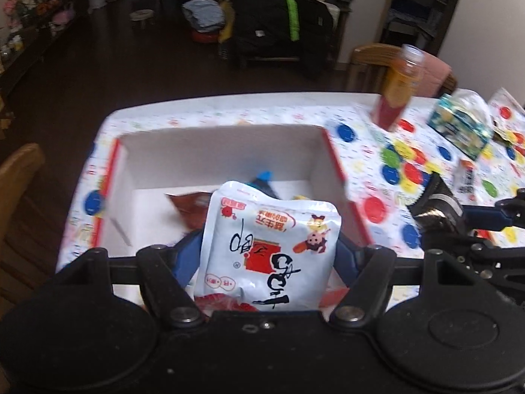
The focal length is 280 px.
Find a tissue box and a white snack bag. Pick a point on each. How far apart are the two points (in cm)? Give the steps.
Tissue box: at (469, 135), depth ≈ 52.6 cm
White snack bag: at (266, 250), depth ≈ 13.0 cm
Gap across the image ≈ 48.0 cm
Depth gap = 52.6 − 13.0 = 39.6 cm
Straight-line distance = √(gap across the image² + depth gap²) = √(48.0² + 39.6²) = 62.2 cm
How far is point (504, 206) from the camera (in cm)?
14.4
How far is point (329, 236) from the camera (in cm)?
12.7
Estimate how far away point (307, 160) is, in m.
0.417
